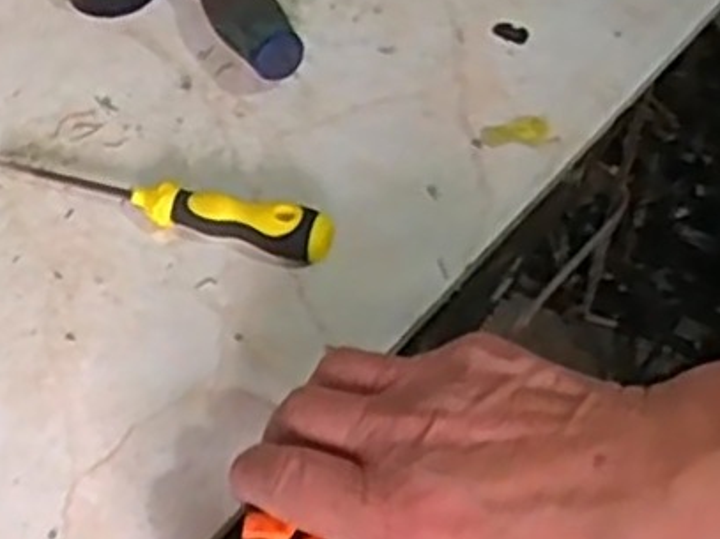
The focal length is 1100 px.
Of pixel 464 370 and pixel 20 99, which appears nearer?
pixel 464 370

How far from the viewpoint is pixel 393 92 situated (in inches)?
19.85

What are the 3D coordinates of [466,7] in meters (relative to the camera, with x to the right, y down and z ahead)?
(0.050, -0.124, 0.532)

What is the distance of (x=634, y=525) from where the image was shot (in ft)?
1.023

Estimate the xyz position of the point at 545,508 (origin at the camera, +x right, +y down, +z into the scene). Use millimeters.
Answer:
(49, 64, 315)

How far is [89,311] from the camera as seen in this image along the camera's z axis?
0.442 meters

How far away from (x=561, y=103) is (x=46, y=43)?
24.5 cm

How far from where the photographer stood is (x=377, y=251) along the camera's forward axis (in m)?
0.459

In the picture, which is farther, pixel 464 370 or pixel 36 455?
pixel 36 455

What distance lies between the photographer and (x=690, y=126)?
972 mm

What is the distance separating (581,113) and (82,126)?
8.69 inches

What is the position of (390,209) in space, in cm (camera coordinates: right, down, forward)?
(1.2, -2.5, 47.1)

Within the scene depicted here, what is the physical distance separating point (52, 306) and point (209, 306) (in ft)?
0.214

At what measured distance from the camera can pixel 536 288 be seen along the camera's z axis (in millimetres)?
928

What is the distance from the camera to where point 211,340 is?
43.6cm

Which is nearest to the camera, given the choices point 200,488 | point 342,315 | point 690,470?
point 690,470

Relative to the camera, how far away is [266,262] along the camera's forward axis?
0.455 m

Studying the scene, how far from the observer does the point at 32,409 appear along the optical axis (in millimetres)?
417

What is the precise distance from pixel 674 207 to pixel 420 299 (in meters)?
0.540

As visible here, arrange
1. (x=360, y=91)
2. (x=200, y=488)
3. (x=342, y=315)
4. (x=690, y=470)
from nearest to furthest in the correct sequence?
(x=690, y=470), (x=200, y=488), (x=342, y=315), (x=360, y=91)

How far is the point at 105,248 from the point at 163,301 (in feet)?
0.124

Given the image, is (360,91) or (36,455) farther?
(360,91)

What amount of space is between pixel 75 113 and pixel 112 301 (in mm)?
106
